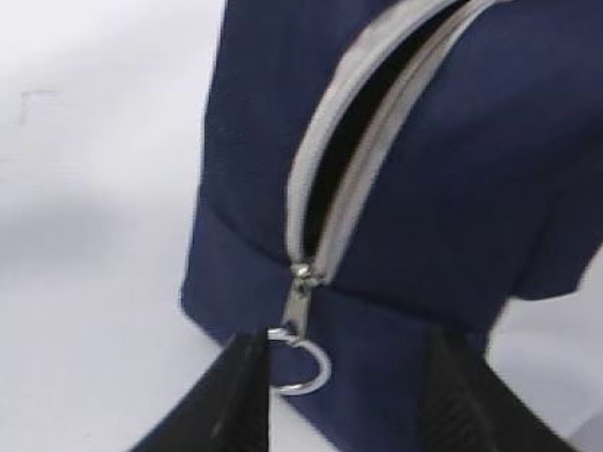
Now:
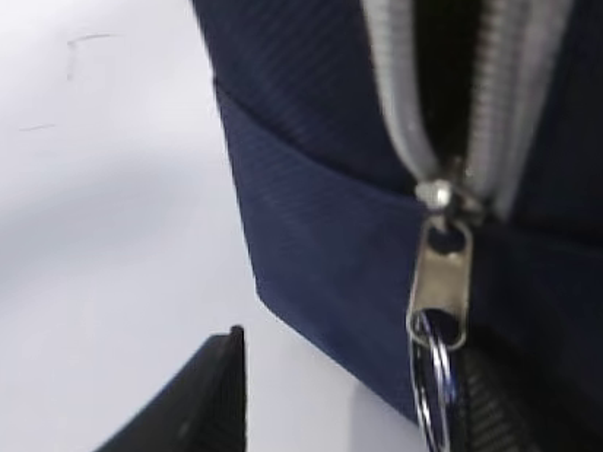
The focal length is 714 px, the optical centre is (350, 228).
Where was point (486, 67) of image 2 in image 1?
[328, 228]
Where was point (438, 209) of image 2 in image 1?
[300, 276]
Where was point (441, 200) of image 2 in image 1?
[304, 272]
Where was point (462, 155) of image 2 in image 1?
[314, 254]
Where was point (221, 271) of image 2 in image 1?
[138, 288]
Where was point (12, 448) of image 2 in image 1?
out of view
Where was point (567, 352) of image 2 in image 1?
[348, 346]
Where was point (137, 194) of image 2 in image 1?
[76, 223]
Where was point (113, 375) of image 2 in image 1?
[58, 349]
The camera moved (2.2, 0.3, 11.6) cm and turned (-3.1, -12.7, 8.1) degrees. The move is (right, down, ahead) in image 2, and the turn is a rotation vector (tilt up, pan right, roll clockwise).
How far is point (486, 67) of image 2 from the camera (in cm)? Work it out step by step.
Same point in image 1: (328, 228)
Lens distortion: small
Corrected for the turn = (328, 228) rotated by (3.1, 12.7, -8.1) degrees = (485, 181)
Disparity in y = 181 - 67 = 114 px
Pixels from centre = 181 - 228 = -47 px
Depth = (focal length * move down - pixels from centre * move ahead) / disparity = (714 * 0.3 - (-47) * 11.6) / 114 = (214.2 - (-545.2)) / 114 = 759.4 / 114 = 6.7 cm
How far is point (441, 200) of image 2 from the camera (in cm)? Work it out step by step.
Same point in image 1: (304, 272)
Lens distortion: small
Corrected for the turn = (304, 272) rotated by (3.1, 12.7, -8.1) degrees = (467, 228)
Disparity in y = 228 - 200 = 28 px
Pixels from centre = 228 - 228 = 0 px
Depth = (focal length * move down - pixels from centre * move ahead) / disparity = (714 * 0.3 - 0 * 11.6) / 28 = (214.2 - 0) / 28 = 214.2 / 28 = 7.6 cm
